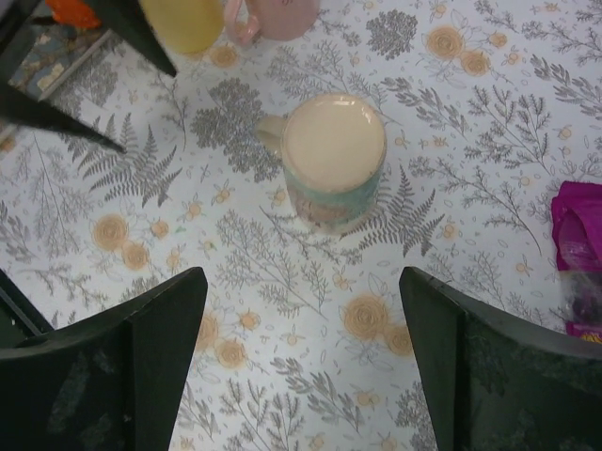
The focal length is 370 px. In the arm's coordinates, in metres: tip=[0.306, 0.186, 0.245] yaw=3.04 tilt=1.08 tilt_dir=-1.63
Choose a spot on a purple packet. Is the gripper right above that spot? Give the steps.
Purple packet: at (583, 244)
Where the gripper would land: (321, 295)
Error right in the image ≈ 0.232 m
Error up in the image ≈ 0.040 m
Image right, in the arm's axes = (cos(yaw), sin(yaw)) = (cos(3.04), sin(3.04)) = (-0.995, 0.101)
Image up, in the arm's axes = (-sin(yaw), cos(yaw)) = (-0.101, -0.995)
Move = error right × image right + error up × image up = 0.232 × (-0.995, 0.101) + 0.040 × (-0.101, -0.995) = (-0.235, -0.016) m
Target = tip + move = (0.306, 0.186) + (-0.235, -0.016) = (0.071, 0.170) m
Distance to move = √((-0.235)² + (-0.016)²) = 0.236 m
Lined up (within 0.02 m)? 0.236 ≥ 0.02, so no
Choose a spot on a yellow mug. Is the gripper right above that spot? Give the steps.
Yellow mug: at (188, 19)
Where the gripper would land: (321, 295)
Error right in the image ≈ -0.132 m
Error up in the image ≈ 0.286 m
Image right, in the arm's axes = (cos(yaw), sin(yaw)) = (cos(3.04), sin(3.04)) = (-0.995, 0.101)
Image up, in the arm's axes = (-sin(yaw), cos(yaw)) = (-0.101, -0.995)
Move = error right × image right + error up × image up = -0.132 × (-0.995, 0.101) + 0.286 × (-0.101, -0.995) = (0.102, -0.298) m
Target = tip + move = (0.306, 0.186) + (0.102, -0.298) = (0.408, -0.112) m
Distance to move = √(0.102² + (-0.298)²) = 0.315 m
Lined up (within 0.02 m)? 0.315 ≥ 0.02, so no
